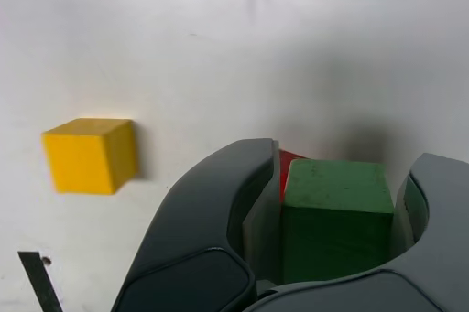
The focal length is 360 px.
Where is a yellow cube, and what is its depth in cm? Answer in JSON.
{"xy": [91, 155], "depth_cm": 22.5}
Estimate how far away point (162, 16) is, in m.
0.222
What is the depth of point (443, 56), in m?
0.216
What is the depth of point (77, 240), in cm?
30.1
